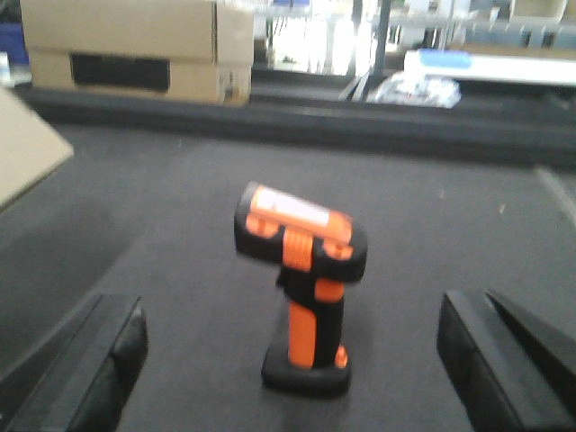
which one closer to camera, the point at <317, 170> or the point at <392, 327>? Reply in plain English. The point at <392, 327> is closer to the camera.
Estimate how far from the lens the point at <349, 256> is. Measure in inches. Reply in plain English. About 12.7 in from the camera.
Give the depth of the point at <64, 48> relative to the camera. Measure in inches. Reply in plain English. I'd estimate 41.8 in.
